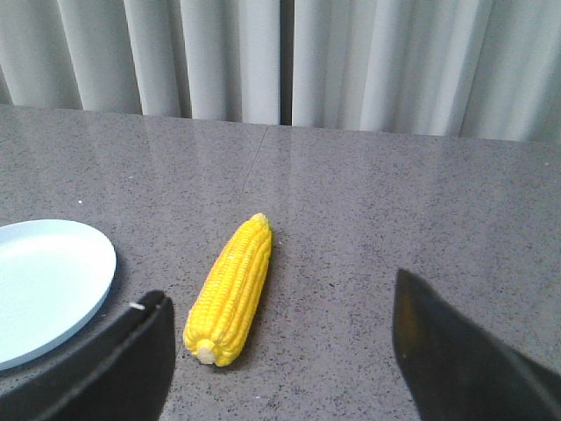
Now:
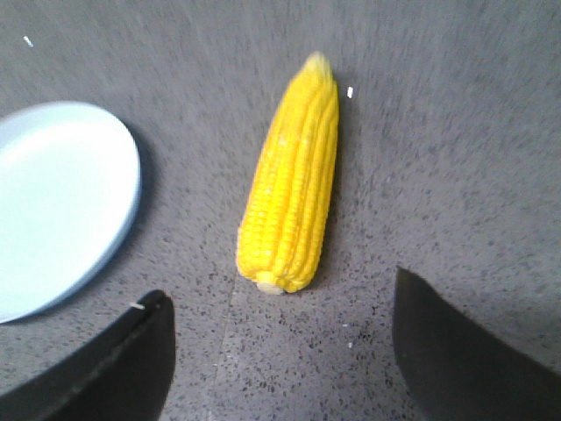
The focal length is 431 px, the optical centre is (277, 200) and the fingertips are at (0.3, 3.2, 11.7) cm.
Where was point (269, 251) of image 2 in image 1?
[212, 321]
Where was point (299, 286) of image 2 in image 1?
[227, 359]
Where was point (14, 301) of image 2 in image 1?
out of view
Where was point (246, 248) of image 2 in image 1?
[194, 320]
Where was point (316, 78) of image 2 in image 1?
[258, 225]
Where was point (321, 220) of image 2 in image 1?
[250, 312]
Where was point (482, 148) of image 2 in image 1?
[364, 287]
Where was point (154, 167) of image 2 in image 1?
[123, 275]
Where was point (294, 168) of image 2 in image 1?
[236, 272]
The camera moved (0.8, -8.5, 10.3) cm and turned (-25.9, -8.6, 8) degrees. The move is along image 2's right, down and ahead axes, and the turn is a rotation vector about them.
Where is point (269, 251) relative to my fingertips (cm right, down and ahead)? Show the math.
In image 1: (212, 321)
Lens distortion: small
Corrected for the turn = (212, 321) rotated by (25.9, 8.6, -8) degrees = (282, 125)
Disparity in y = 125 - 251 = -126 px
Pixels from centre = 125 - 200 = -75 px
Depth = (focal length * move down - pixels from centre * move ahead) / disparity = (431 * (-8.5) - (-75) * 10.3) / (-126) = (-3663.5 - (-772.5)) / (-126) = -2891 / (-126) = 22.9 cm
Right of the camera = (x - centre x) * depth / focal length = (269 - 277) * 22.9 / 431 = -0.4 cm
Down from the camera = (y - centre y) * depth / focal length = (251 - 200) * 22.9 / 431 = 2.7 cm
From the fingertips = (right, down, depth) - fingertips = (-0.4, 2.7, 22.9) - (0.3, 3.2, 11.7) = (-0.7, -0.5, 11.2) cm
Is that point where the fingertips would close? no
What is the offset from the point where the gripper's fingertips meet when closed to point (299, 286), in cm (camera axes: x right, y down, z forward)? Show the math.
In image 1: (227, 359)
Lens distortion: small
Corrected for the turn = (227, 359) rotated by (25.9, 8.6, -8) degrees = (302, 158)
Disparity in y = 158 - 286 = -128 px
Pixels from centre = 158 - 200 = -42 px
Depth = (focal length * move down - pixels from centre * move ahead) / disparity = (431 * (-8.5) - (-42) * 10.3) / (-128) = (-3663.5 - (-432.6)) / (-128) = -3230.9 / (-128) = 25.2 cm
Right of the camera = (x - centre x) * depth / focal length = (299 - 277) * 25.2 / 431 = 1.3 cm
Down from the camera = (y - centre y) * depth / focal length = (286 - 200) * 25.2 / 431 = 5.0 cm
From the fingertips = (right, down, depth) - fingertips = (1.3, 5.0, 25.2) - (0.3, 3.2, 11.7) = (1.0, 1.8, 13.5) cm
Is that point where the fingertips would close? no
